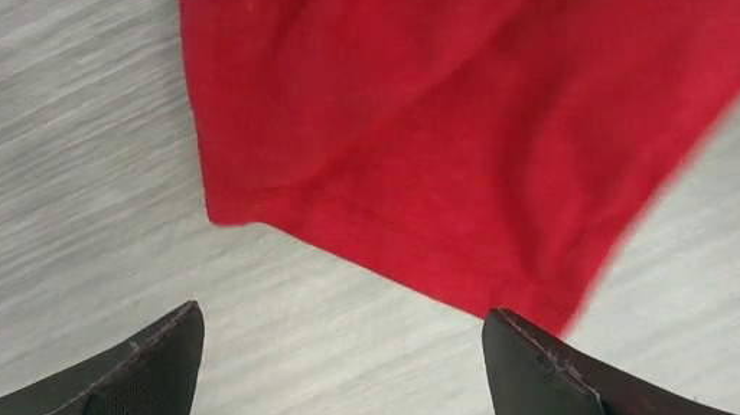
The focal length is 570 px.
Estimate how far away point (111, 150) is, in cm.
24.1
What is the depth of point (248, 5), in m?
0.220
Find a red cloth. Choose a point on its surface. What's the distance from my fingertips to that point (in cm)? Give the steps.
Where the fingertips would meet: pixel (347, 317), depth ≈ 14.9 cm
Red cloth: pixel (450, 90), depth ≈ 24.1 cm
Forward = object depth − fingertip depth = 24.1 − 14.9 = 9.2 cm
Right of the fingertips ≈ 4.2 cm
Down from the fingertips ≈ -8.6 cm
Total distance = √(forward² + right² + down²) = √(9.2² + 4.2² + (-8.6)²) = 13.3 cm
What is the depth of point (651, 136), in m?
0.244
